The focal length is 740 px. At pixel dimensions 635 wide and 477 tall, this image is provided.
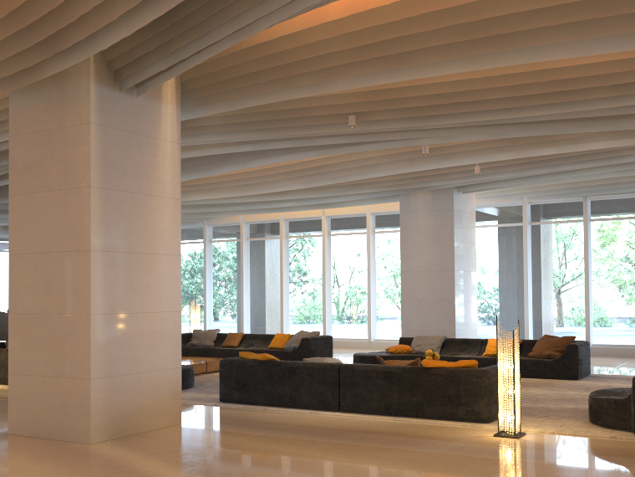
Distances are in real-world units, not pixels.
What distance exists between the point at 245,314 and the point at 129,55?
47.1 feet

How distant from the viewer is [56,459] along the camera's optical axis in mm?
6634

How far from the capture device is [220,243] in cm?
2199

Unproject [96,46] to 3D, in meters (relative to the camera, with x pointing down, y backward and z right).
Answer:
(-1.63, -6.55, -1.88)

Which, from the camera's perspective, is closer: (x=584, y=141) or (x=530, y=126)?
(x=530, y=126)

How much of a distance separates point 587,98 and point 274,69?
3.50 meters

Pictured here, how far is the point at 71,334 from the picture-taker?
7474 mm

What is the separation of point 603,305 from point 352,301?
6.45 m

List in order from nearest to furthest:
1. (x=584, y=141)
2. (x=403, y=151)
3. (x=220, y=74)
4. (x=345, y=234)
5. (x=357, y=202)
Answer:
(x=220, y=74), (x=584, y=141), (x=403, y=151), (x=357, y=202), (x=345, y=234)

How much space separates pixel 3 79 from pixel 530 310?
41.0 ft

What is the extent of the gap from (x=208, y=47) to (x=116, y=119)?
1.64 metres

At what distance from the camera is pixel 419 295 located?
50.8 feet

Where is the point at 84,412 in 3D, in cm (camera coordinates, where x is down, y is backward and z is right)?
(169, -732, -226)

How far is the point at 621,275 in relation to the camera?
621 inches

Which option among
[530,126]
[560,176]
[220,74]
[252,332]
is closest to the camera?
[220,74]

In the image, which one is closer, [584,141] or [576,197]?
[584,141]

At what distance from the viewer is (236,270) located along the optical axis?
2163 centimetres

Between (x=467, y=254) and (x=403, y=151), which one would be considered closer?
(x=403, y=151)

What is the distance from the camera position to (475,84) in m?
8.47

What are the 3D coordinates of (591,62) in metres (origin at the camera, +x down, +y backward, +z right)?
(-1.86, -7.74, 2.89)

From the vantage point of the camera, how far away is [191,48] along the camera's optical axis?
6.55 meters

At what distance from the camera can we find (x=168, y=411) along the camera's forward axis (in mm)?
8137

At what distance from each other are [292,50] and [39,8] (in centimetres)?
233
